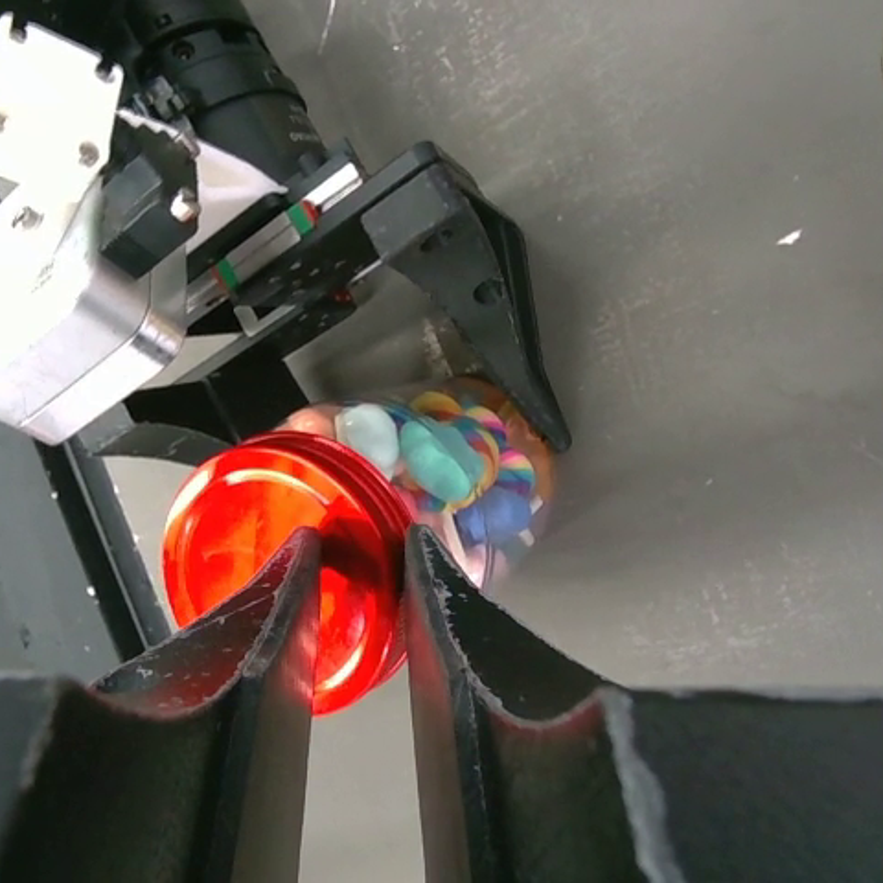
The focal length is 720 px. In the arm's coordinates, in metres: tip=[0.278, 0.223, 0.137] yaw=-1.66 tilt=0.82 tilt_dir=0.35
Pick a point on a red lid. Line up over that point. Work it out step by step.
Red lid: at (280, 482)
Where the gripper would land: (425, 507)
Gap right in the image ≈ -0.017 m
Gap up in the image ≈ 0.013 m
Image right, in the arm's axes = (cos(yaw), sin(yaw)) = (cos(-1.66), sin(-1.66)) = (-0.089, -0.996)
Image up, in the arm's axes = (-sin(yaw), cos(yaw)) = (0.996, -0.089)
Move = gap right * image right + gap up * image up = -0.017 * (-0.089, -0.996) + 0.013 * (0.996, -0.089) = (0.014, 0.016) m
Goal = tip + move = (0.278, 0.223) + (0.014, 0.016) = (0.292, 0.239) m
Length of the move = sqrt(0.014^2 + 0.016^2) = 0.021 m
Already lined up (within 0.02 m)? 0.021 >= 0.02, so no
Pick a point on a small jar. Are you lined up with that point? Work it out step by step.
Small jar: at (444, 458)
Where the gripper would land: (425, 507)
Gap right in the image ≈ 0.003 m
Gap up in the image ≈ 0.012 m
Image right, in the arm's axes = (cos(yaw), sin(yaw)) = (cos(-1.66), sin(-1.66)) = (-0.089, -0.996)
Image up, in the arm's axes = (-sin(yaw), cos(yaw)) = (0.996, -0.089)
Move = gap right * image right + gap up * image up = 0.003 * (-0.089, -0.996) + 0.012 * (0.996, -0.089) = (0.012, -0.004) m
Goal = tip + move = (0.278, 0.223) + (0.012, -0.004) = (0.290, 0.219) m
Length of the move = sqrt(0.012^2 + (-0.004)^2) = 0.013 m
Lined up (within 0.02 m)? 0.013 < 0.02, so yes
